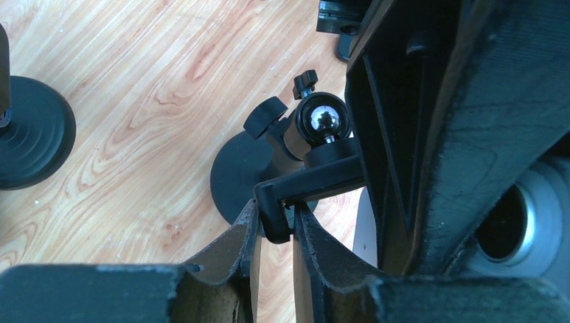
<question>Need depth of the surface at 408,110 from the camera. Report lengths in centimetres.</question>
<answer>8.1 cm.</answer>
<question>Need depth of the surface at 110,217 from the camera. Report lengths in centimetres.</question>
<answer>30.7 cm.</answer>
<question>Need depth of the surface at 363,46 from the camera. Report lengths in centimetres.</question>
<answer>8.4 cm.</answer>
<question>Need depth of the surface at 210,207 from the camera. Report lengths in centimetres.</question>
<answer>32.0 cm.</answer>
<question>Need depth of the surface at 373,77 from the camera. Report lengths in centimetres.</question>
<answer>8.4 cm.</answer>
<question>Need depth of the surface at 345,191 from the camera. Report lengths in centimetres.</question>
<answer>13.6 cm.</answer>
